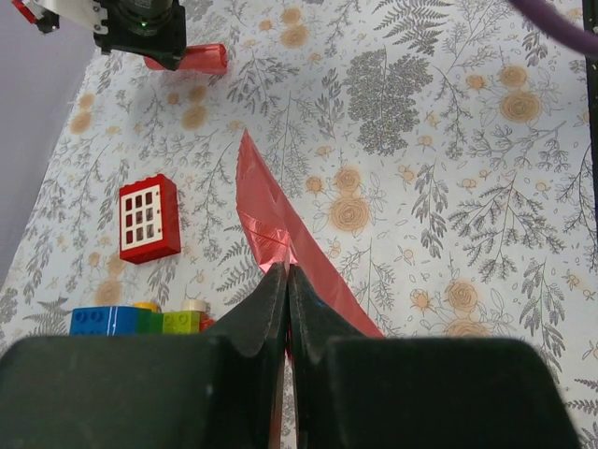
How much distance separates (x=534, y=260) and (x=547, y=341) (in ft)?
0.245

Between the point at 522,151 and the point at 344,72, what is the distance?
231mm

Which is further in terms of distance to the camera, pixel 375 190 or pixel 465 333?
pixel 375 190

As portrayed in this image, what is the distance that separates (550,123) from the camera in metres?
0.384

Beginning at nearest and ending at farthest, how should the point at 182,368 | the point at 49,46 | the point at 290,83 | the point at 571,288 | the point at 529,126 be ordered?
the point at 182,368 < the point at 571,288 < the point at 529,126 < the point at 290,83 < the point at 49,46

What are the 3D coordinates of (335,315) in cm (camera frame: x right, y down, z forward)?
(1.1, 2.1, 9.0)

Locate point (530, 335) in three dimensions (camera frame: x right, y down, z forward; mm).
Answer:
(216, 97, 329)

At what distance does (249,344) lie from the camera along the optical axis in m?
0.070

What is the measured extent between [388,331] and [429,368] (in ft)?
1.150

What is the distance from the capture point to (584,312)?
12.75 inches

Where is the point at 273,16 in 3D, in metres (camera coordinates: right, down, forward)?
(-0.027, -0.312, 0.537)

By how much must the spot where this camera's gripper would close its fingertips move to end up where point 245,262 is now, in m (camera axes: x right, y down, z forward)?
(-0.052, 0.022, 0.274)

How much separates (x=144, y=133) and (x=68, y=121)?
0.512ft

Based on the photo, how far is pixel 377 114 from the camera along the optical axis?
0.440m

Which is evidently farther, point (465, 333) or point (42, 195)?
point (42, 195)

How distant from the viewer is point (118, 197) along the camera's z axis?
503 millimetres

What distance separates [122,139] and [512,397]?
0.588 metres

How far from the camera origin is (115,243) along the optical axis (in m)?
0.479

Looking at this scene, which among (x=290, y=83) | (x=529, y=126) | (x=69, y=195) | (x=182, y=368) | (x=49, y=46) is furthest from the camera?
(x=49, y=46)

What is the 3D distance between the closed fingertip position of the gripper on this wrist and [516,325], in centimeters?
28.7

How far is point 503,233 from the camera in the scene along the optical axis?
0.362 m

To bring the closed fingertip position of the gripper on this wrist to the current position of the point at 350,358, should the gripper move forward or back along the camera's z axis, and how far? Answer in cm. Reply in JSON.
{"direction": "back", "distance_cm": 11.7}

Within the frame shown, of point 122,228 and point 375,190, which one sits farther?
point 122,228

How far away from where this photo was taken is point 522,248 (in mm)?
353

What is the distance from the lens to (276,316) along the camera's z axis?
91mm

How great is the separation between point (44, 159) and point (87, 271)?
221 mm

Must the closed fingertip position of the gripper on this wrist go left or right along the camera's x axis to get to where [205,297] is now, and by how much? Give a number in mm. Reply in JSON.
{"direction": "left", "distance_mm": 98}
